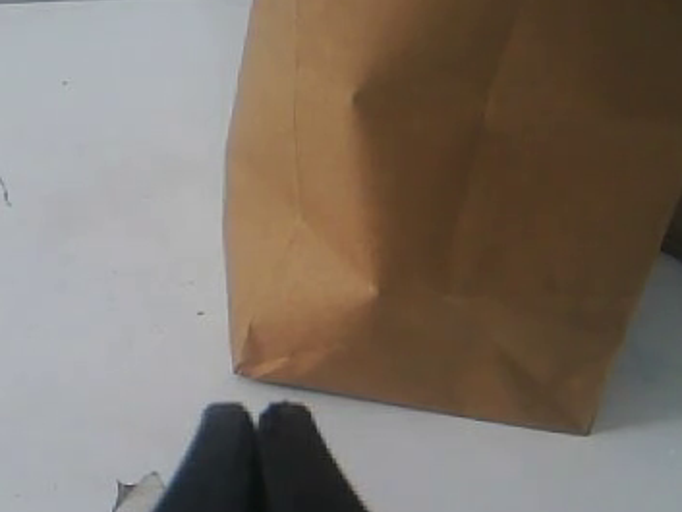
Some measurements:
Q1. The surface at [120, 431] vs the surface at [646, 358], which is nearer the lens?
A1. The surface at [120, 431].

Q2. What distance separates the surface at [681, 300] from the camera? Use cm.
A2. Approx. 47.3 cm.

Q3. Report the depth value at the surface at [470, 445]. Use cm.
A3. Approx. 36.5 cm.

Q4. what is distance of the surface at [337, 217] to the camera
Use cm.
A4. Approx. 31.6 cm.

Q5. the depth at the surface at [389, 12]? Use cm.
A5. Approx. 27.2 cm.

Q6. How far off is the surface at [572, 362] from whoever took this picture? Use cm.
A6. Approx. 35.4 cm.

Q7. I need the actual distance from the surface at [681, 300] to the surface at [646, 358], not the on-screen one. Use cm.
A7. Approx. 5.7 cm.

